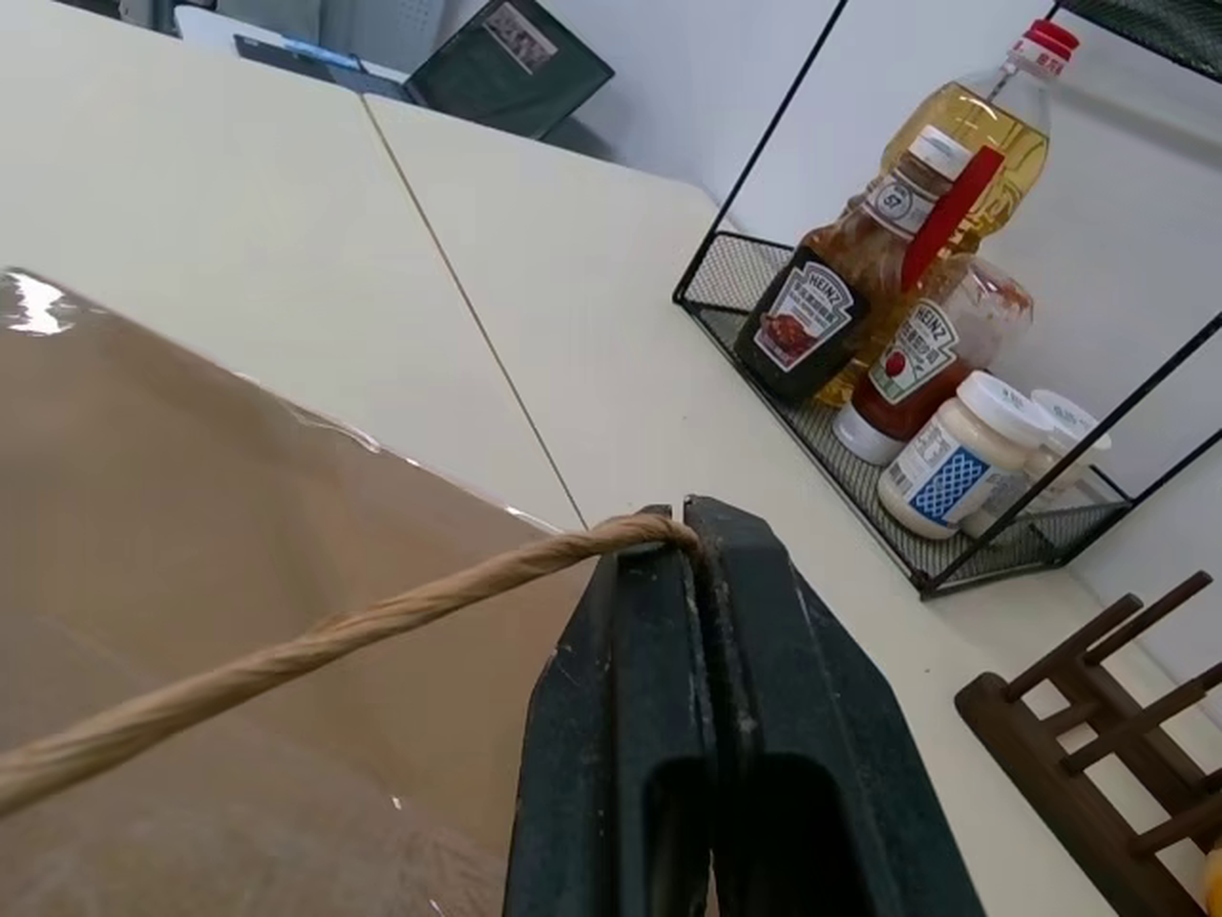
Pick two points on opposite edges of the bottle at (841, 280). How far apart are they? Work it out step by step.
Physical size ~ 18.4 cm
Edge pixels: (760, 379), (955, 144)
Size in pixels = sqrt((955 - 760)**2 + (379 - 144)**2) = 305 px
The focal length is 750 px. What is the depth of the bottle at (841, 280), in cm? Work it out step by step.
Depth = focal length * physical size / size in pixels = 750 * 18.4 / 305 = 45.2 cm
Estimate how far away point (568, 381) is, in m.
0.432
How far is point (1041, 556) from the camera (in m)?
0.513
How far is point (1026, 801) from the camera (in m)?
0.337
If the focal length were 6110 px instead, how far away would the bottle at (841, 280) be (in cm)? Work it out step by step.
Depth = focal length * physical size / size in pixels = 6110 * 18.4 / 305 = 368.6 cm
